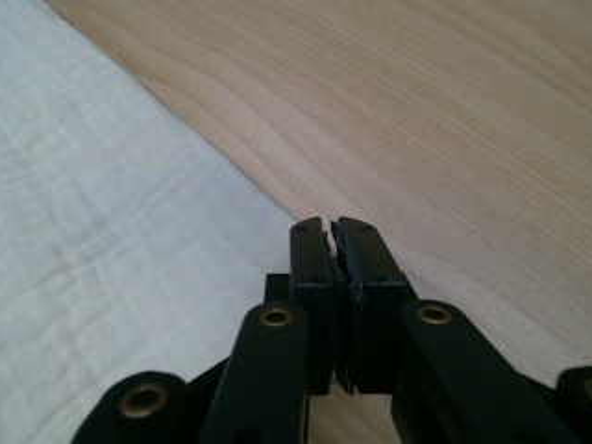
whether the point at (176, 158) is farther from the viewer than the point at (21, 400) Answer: Yes
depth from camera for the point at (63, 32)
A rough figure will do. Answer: 19 cm
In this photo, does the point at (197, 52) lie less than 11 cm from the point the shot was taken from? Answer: No
